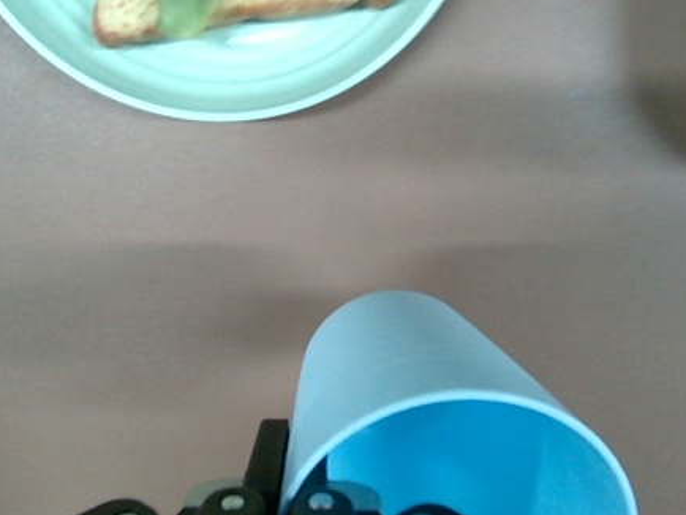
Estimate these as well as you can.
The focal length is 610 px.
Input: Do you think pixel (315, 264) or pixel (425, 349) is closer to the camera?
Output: pixel (425, 349)
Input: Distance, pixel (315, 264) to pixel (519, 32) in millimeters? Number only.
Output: 131
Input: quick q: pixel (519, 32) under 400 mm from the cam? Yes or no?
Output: yes
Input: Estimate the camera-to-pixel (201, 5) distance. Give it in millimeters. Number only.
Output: 212
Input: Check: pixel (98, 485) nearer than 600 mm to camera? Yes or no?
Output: yes
